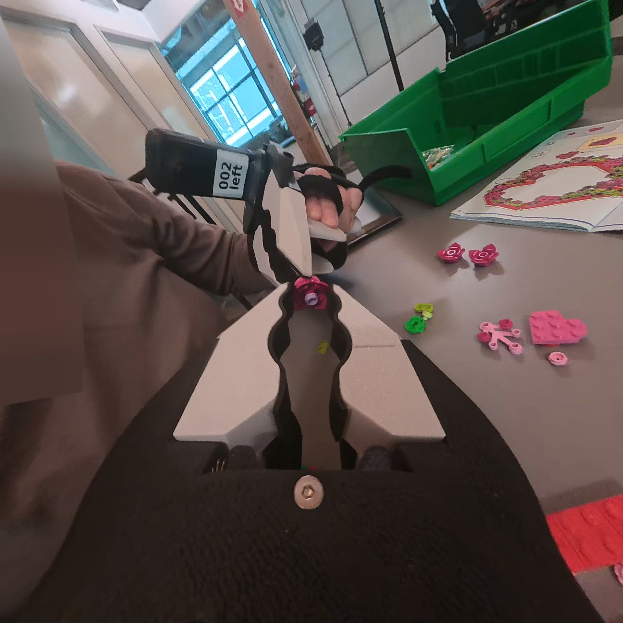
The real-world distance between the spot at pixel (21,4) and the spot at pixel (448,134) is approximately 316.0 centimeters.
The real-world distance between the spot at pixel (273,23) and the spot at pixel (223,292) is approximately 586.6 centimeters.
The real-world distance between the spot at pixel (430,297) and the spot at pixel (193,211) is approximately 101.9 centimeters.
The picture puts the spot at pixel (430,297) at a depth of 23.3 centimeters.
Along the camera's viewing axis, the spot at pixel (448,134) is 50.4 centimeters out.
